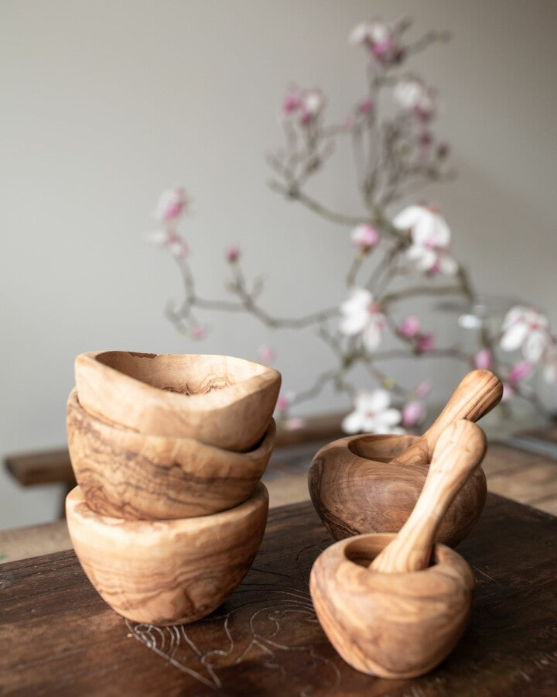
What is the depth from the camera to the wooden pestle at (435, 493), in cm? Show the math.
Edge pixels: (475, 423), (395, 573)
Actual span across the view ≈ 11.5 cm
Span in pixels = √((475 - 395)² + (573 - 423)²) = 170 px
Focal length ≈ 720 px
Depth = focal length · actual span / span in pixels = 720 · 11.5 / 170 = 48.7 cm
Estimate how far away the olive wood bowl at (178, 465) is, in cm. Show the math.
Edge pixels: (66, 425), (270, 458)
Actual span across the view ≈ 13.8 cm
Span in pixels = √((270 - 66)² + (458 - 425)²) = 207 px
Depth = focal length · actual span / span in pixels = 720 · 13.8 / 207 = 48.0 cm
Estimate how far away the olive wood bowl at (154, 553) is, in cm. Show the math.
Edge pixels: (66, 523), (266, 523)
Actual span across the view ≈ 13.9 cm
Span in pixels = 266 - 66 = 200 px
Depth = focal length · actual span / span in pixels = 720 · 13.9 / 200 = 50.0 cm
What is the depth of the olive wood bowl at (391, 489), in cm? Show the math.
Edge pixels: (307, 484), (487, 494)
Actual span across the view ≈ 14.9 cm
Span in pixels = √((487 - 307)² + (494 - 484)²) = 180 px
Depth = focal length · actual span / span in pixels = 720 · 14.9 / 180 = 59.6 cm
